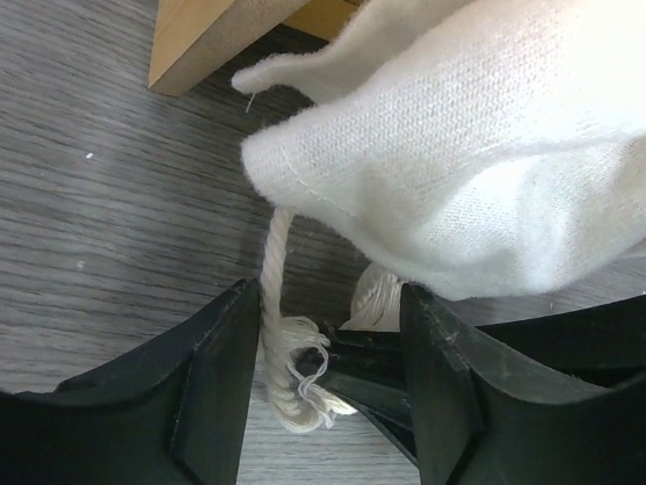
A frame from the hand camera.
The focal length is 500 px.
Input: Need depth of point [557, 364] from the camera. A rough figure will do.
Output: about 13 cm
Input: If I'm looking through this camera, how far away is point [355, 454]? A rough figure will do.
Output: about 19 cm
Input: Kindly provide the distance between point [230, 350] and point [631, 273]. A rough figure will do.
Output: about 25 cm
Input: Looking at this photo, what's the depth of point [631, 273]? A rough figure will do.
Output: about 27 cm
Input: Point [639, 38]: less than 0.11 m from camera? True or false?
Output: true
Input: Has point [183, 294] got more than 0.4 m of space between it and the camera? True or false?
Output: false
